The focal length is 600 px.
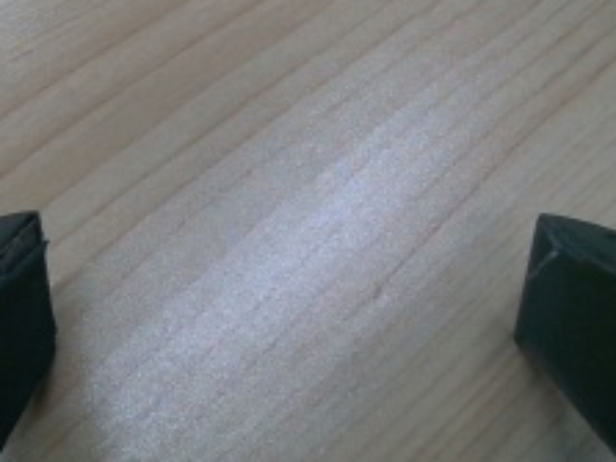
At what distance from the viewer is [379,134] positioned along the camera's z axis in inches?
4.96

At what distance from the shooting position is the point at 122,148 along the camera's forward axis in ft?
0.387

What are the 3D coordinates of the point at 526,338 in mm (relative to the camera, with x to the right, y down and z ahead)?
(37, 19, 106)

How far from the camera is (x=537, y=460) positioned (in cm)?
10.0

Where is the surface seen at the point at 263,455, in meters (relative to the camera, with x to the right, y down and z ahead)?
(-0.007, 0.036, 0.095)

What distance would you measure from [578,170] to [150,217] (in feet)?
0.283

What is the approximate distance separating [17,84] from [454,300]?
98mm

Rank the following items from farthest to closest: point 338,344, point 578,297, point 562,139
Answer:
1. point 562,139
2. point 338,344
3. point 578,297

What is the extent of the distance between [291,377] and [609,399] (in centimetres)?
4.7

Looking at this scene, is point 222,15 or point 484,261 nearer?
point 484,261

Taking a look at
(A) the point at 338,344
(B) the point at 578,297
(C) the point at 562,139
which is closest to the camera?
(B) the point at 578,297

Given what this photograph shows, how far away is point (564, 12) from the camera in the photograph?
147 millimetres

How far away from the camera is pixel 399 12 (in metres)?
0.142

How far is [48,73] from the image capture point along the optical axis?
12.4 cm

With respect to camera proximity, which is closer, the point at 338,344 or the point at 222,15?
the point at 338,344

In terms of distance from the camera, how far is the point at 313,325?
0.106 metres

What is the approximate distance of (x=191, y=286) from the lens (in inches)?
4.20

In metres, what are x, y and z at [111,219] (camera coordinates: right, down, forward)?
(-0.037, -0.002, 0.111)

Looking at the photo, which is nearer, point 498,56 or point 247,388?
point 247,388

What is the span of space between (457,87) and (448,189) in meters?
0.026

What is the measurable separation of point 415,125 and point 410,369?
0.169ft

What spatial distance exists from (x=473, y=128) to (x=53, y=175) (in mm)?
86

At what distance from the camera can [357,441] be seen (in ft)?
0.322
